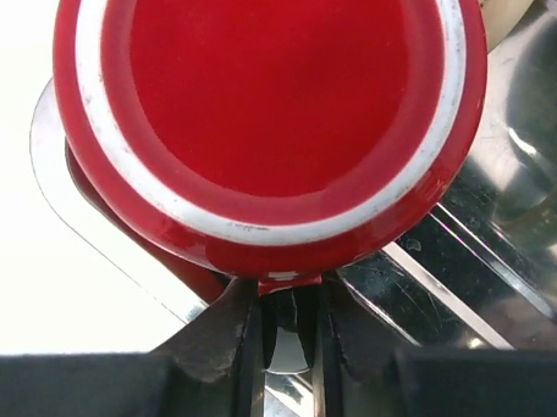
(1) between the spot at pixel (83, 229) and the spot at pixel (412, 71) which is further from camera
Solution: spot at pixel (83, 229)
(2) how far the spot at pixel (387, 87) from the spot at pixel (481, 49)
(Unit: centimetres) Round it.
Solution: 2
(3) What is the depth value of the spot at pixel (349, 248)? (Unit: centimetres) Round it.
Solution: 10
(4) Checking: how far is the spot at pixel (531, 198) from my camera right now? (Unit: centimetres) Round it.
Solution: 18
